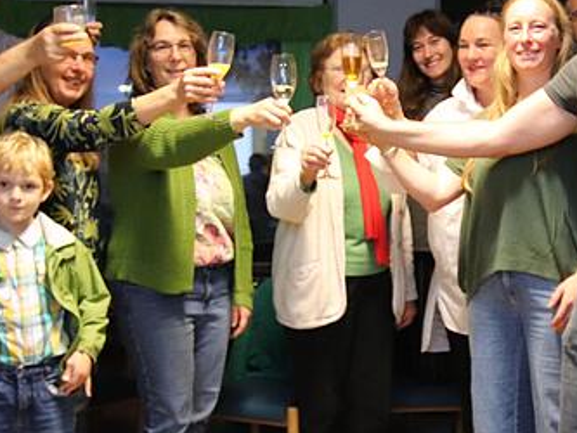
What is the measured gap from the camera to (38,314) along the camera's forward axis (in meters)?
2.85

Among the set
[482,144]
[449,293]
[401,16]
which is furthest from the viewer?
[401,16]

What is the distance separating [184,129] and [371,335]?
100 cm

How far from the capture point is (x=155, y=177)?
3.14 meters

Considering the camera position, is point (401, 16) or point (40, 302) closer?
point (40, 302)

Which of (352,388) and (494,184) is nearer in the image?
(494,184)

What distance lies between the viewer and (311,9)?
30.6ft

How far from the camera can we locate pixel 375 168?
363 centimetres

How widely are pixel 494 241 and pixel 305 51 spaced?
6569 mm

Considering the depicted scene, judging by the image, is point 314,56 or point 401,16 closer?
point 314,56

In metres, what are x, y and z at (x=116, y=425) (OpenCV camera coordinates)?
(-0.78, 0.96, 5.43)

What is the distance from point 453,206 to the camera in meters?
3.33

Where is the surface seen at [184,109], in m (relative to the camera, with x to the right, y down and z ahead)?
(-0.28, -0.29, 3.21)

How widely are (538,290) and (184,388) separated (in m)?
1.01

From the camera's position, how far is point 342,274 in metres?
3.48

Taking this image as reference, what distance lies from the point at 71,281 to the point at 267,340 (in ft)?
4.29

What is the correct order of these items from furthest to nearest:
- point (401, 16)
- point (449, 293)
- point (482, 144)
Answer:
1. point (401, 16)
2. point (449, 293)
3. point (482, 144)

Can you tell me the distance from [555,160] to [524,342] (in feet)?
1.61

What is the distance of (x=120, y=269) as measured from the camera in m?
3.17

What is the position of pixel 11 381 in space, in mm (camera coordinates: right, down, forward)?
(-654, 393, 2835)

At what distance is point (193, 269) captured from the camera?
3.19 meters

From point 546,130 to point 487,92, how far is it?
0.67m

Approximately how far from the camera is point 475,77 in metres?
3.39
